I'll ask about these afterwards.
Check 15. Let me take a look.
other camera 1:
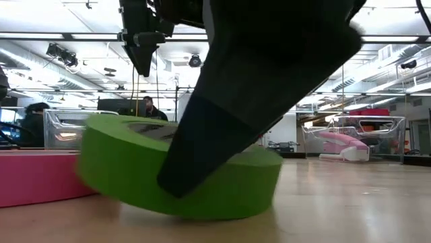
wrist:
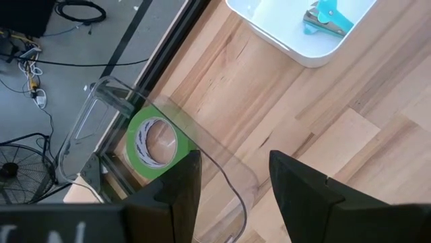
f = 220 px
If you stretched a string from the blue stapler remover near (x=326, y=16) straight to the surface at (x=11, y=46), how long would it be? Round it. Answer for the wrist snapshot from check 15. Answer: 106 inches
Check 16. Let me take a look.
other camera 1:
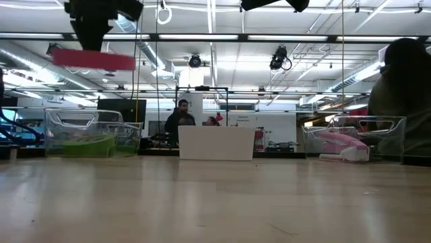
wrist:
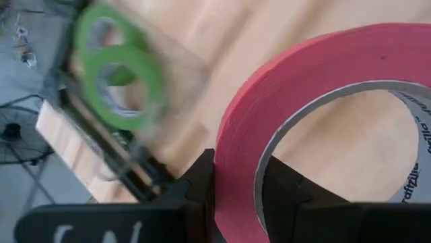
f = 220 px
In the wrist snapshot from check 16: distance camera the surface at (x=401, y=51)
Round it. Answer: 3 inches
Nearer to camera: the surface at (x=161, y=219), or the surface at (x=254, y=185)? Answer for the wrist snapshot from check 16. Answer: The surface at (x=161, y=219)
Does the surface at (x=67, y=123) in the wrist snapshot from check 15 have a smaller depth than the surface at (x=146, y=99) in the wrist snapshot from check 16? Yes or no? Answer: No
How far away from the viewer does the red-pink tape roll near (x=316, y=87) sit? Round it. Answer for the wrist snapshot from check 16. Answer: 3 inches
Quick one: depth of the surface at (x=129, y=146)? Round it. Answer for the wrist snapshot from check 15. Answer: 14 inches
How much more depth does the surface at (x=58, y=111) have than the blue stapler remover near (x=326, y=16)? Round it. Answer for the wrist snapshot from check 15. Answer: 61 inches
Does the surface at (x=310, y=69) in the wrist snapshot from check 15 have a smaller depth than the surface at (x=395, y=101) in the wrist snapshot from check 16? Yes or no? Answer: No
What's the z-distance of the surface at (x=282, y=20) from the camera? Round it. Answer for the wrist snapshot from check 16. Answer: 10 inches
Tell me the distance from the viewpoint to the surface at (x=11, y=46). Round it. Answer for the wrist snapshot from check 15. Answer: 77 inches
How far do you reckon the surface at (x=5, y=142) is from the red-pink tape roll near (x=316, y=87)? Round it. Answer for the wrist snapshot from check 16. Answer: 87 inches
